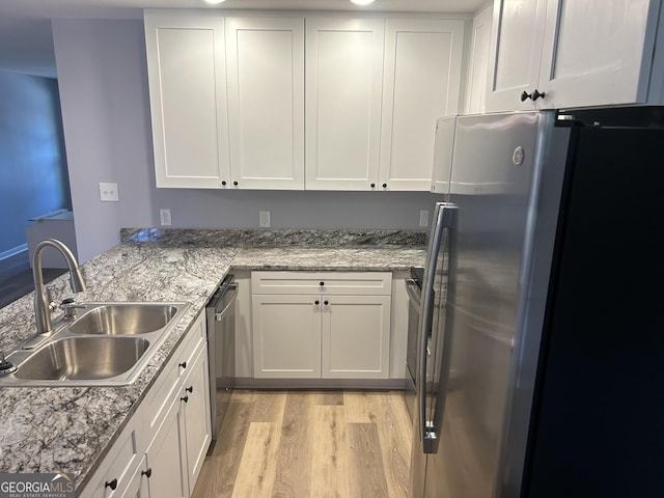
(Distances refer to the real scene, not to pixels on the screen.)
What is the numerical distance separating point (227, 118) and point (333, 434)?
74.6 inches

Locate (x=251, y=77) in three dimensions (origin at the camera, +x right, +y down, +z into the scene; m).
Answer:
(-0.46, -0.98, 2.74)

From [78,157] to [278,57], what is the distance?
1.47 metres

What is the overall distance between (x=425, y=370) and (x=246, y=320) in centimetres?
159

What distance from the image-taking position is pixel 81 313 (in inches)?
76.9

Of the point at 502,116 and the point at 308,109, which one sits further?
the point at 308,109

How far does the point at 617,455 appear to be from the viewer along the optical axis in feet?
3.40

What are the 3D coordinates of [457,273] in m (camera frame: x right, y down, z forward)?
(0.35, 0.07, 1.34)

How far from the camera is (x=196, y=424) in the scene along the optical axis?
6.95ft

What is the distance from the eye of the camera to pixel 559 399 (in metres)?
1.00

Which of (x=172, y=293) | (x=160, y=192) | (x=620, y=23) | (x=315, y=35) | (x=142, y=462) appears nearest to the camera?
(x=620, y=23)

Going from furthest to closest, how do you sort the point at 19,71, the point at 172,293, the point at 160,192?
the point at 19,71 → the point at 160,192 → the point at 172,293

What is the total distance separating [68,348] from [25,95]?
642 centimetres

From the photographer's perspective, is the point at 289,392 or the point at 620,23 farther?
the point at 289,392

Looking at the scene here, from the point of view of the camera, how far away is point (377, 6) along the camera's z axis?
260 centimetres

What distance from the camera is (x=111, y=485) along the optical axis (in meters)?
1.22

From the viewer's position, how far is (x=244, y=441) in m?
2.57

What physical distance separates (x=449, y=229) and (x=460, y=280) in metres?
0.17

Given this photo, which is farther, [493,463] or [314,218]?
[314,218]

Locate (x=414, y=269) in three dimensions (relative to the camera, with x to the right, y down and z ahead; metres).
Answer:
(0.48, 0.12, 2.77)

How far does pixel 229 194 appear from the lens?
3.21 metres

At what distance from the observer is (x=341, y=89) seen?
278 cm

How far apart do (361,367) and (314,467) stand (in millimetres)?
750
